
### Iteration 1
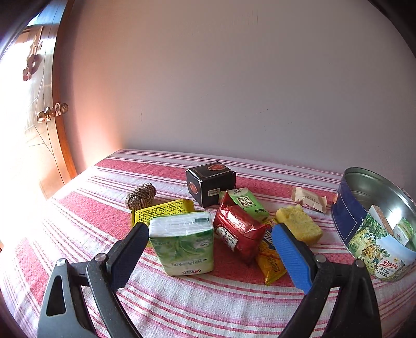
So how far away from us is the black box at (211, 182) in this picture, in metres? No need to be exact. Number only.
0.23
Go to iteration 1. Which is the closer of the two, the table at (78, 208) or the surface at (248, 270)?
surface at (248, 270)
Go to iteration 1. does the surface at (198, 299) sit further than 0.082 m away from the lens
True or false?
true

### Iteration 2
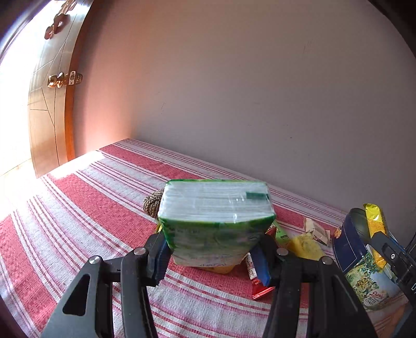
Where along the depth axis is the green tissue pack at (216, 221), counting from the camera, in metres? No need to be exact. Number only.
0.06
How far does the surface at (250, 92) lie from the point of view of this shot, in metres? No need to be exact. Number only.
0.35

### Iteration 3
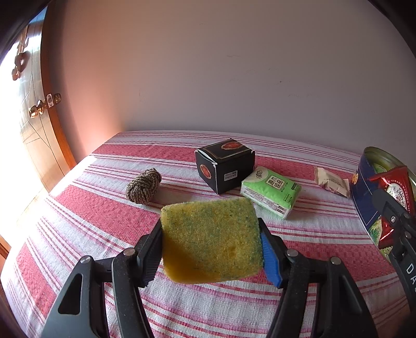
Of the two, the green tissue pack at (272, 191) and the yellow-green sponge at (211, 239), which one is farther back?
green tissue pack
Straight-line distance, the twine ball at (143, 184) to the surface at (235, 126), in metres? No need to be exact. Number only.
0.28
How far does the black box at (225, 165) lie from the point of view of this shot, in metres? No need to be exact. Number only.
0.19
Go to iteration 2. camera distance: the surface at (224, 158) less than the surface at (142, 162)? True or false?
false
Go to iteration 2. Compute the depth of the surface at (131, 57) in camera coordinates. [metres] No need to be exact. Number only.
0.38
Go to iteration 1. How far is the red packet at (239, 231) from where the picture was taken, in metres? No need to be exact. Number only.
0.15
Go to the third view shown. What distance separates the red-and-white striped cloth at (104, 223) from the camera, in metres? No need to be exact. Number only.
0.18
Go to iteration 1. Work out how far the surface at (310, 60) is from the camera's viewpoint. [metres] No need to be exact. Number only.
0.24
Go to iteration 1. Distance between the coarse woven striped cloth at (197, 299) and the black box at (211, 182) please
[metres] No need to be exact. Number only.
0.15
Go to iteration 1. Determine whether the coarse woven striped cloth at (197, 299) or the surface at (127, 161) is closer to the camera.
coarse woven striped cloth at (197, 299)
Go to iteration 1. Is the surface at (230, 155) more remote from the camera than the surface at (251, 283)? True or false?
true
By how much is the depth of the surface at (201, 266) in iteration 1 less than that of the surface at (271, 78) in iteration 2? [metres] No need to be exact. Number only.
0.18
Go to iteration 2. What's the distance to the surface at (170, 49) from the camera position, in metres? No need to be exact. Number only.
0.34
